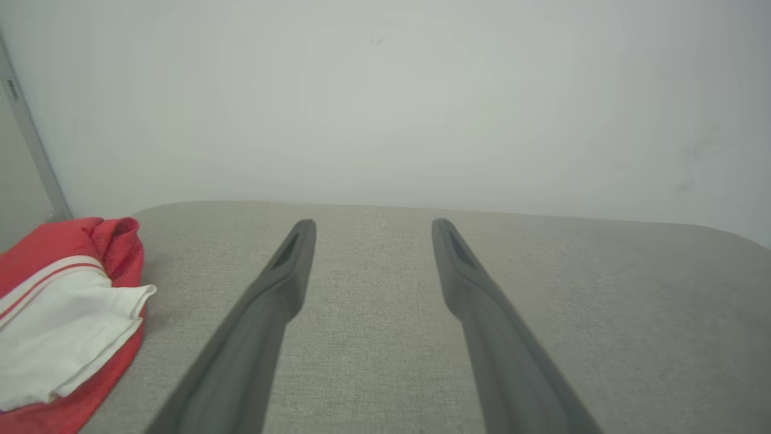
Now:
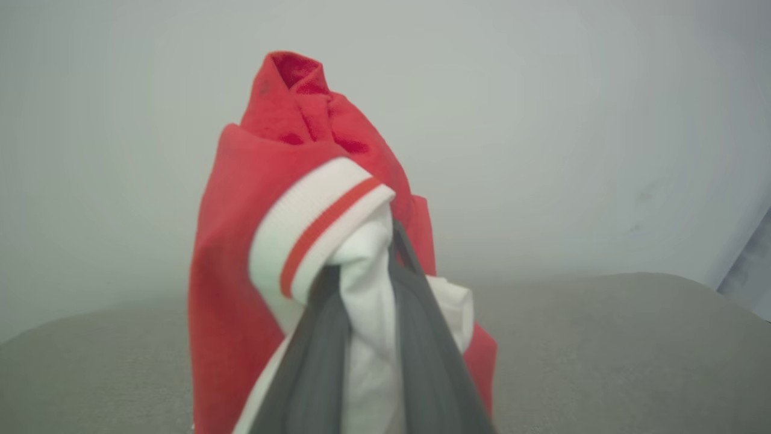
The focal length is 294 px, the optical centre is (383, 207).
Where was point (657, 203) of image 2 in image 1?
[688, 155]
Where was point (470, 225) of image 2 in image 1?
[498, 164]
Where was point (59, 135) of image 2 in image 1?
[163, 69]
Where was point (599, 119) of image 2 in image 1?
[627, 65]
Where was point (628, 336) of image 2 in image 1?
[635, 246]
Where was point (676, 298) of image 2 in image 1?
[693, 233]
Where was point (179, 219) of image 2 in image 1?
[251, 144]
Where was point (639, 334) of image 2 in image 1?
[646, 247]
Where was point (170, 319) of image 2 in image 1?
[249, 207]
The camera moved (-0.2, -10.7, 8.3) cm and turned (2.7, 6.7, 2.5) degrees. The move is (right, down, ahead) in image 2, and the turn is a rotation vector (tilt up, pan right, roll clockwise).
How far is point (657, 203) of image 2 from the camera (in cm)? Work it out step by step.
Match in image 1: (688, 155)
Lens distortion: too large to triangulate
Estimated depth ≈ 63.6 cm
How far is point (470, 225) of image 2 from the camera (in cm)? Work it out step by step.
Match in image 1: (498, 164)
Lens distortion: small
With the camera's turn undone = (498, 164) rotated by (-2.7, -6.7, -2.5) degrees = (458, 175)
Shift in y = 175 − 225 = -50 px
Pixels from centre = 175 − 207 = -32 px
Depth = (focal length × move down − pixels from centre × move ahead) / shift = (294 × (-10.7) − (-32) × 8.3) / (-50) = (-3145.8 − (-265.6)) / (-50) = -2880.2 / (-50) = 57.6 cm
